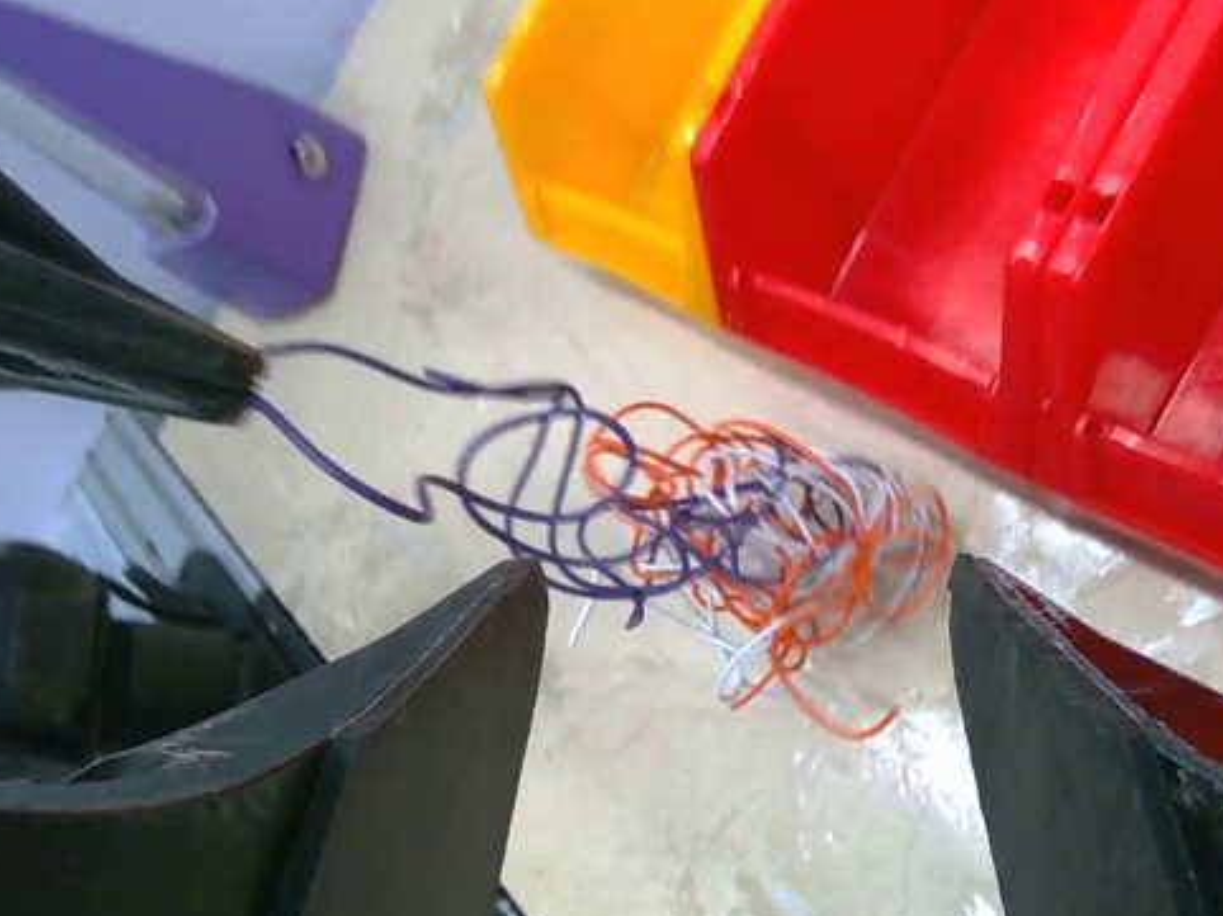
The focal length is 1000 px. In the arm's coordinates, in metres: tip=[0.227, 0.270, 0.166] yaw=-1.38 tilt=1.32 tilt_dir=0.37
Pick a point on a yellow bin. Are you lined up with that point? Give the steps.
Yellow bin: at (625, 39)
Where the gripper would land if it went straight down: (1085, 701)
Gap right in the image ≈ -0.127 m
Gap up in the image ≈ 0.258 m
Image right, in the arm's axes = (cos(yaw), sin(yaw)) = (cos(-1.38), sin(-1.38)) = (0.190, -0.982)
Image up, in the arm's axes = (-sin(yaw), cos(yaw)) = (0.982, 0.190)
Move = gap right · image right + gap up · image up = -0.127 · (0.190, -0.982) + 0.258 · (0.982, 0.190) = (0.229, 0.174) m
New position = tip + move = (0.227, 0.270) + (0.229, 0.174) = (0.456, 0.444) m
Distance to move = √(0.229² + 0.174²) = 0.288 m
Lined up (within 0.02 m)? 0.288 ≥ 0.02, so no
